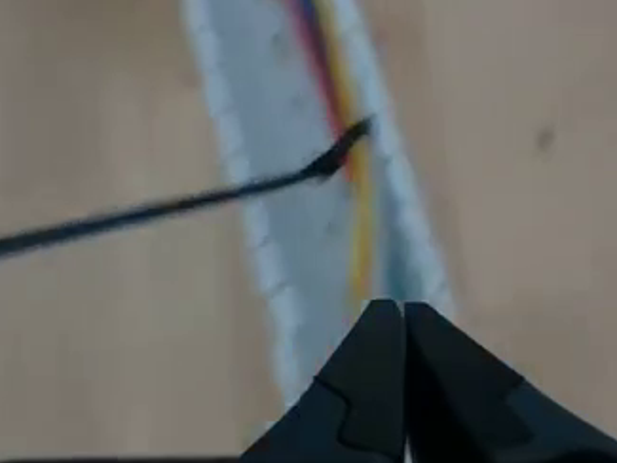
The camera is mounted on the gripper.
Please tell me the depth of the spot at pixel x=29, y=55 as seen from the camera. Measure in cm. Answer in JSON.
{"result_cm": 25.1}
Estimate, in the real 3D scene, the distance from the spot at pixel x=29, y=55 to the ziptie at x=48, y=226. Measure in cm. Answer in JSON.
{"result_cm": 7.1}
Tell me the distance from the viewpoint to the ziptie at x=48, y=226. Measure in cm. Answer in JSON.
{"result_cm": 23.7}
Compute the depth of the spot at pixel x=31, y=59 in camera coordinates. Measure in cm. Answer in JSON.
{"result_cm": 25.0}
How far away from the viewer does the spot at pixel x=196, y=209 sit? Measure in cm. Answer in JSON.
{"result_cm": 23.4}
I need the actual distance from the spot at pixel x=52, y=329 to the spot at pixel x=196, y=209, not the on-screen one. Measure in cm. Answer in JSON.
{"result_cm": 6.8}
For this image, is the spot at pixel x=606, y=133 less than 34 cm away from the camera? Answer in JSON.
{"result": true}
